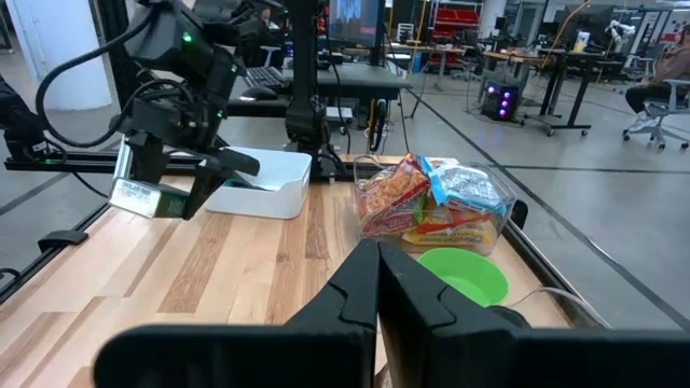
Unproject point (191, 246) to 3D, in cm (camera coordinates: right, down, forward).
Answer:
(-24.3, 7.8, 55.2)

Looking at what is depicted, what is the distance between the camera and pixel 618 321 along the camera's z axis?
165.6 cm

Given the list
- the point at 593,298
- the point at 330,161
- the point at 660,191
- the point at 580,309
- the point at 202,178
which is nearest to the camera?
the point at 202,178

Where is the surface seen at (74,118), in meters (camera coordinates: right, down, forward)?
(-2.622, -0.765, 3.372)

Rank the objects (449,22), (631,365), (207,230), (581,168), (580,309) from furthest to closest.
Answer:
(449,22)
(581,168)
(207,230)
(580,309)
(631,365)

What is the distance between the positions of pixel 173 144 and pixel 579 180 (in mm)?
3631

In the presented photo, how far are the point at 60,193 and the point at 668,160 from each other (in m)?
5.662

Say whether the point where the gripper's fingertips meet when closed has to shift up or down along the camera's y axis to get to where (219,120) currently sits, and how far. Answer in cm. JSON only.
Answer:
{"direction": "up", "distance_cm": 11.2}

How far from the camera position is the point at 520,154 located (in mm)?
3683

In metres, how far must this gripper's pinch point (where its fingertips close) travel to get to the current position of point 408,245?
0.490

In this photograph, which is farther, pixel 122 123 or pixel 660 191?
pixel 660 191

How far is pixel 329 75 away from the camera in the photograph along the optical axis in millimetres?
1248

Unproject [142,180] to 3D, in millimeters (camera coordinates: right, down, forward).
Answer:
(-247, -20, 427)

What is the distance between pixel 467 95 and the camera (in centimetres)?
558.1

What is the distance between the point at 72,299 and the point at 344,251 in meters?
0.368

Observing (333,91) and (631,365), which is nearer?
(631,365)

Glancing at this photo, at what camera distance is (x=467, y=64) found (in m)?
5.389

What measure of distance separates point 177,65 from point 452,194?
0.386 m

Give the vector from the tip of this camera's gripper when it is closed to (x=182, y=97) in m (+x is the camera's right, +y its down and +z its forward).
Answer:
(-0.194, -0.131, 0.286)

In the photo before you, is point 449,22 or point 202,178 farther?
point 449,22

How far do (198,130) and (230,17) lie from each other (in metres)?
0.140

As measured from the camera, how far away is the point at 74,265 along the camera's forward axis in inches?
19.39

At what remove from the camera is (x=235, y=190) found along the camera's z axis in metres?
0.616

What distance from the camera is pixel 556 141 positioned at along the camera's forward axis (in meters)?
4.191

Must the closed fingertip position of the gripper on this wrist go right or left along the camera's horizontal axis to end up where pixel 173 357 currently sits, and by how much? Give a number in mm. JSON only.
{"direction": "left", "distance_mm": 28}

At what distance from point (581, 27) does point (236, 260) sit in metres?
4.571

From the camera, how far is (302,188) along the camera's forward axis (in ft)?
2.085
